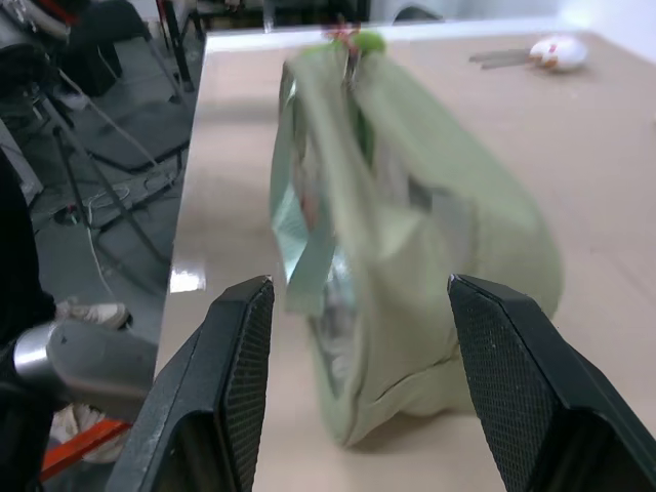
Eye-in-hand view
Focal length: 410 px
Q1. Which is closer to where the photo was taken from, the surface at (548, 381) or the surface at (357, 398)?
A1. surface at (548, 381)

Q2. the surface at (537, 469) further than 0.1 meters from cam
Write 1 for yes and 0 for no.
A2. 0

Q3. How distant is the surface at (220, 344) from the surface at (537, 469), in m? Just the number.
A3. 0.056

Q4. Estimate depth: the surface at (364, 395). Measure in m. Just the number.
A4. 0.174

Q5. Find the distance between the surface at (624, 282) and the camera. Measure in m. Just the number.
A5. 0.305

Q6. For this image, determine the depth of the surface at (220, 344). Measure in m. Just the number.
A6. 0.070

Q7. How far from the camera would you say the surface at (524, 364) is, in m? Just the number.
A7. 0.067

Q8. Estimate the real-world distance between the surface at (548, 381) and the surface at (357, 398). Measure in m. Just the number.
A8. 0.123

